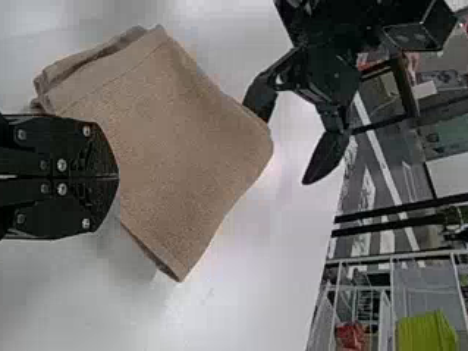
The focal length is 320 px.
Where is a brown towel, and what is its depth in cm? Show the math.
Location: (191, 141)
Endpoints: (66, 59), (228, 210)
Span in pixels = sqrt((228 - 66)**2 + (210 - 59)**2) = 221 px
True span ~ 19.6 cm
Depth = focal length * true span / span in pixels = 320 * 19.6 / 221 = 28.4 cm
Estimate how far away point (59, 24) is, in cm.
27.7
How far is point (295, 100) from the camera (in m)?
0.675
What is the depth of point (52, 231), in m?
0.148
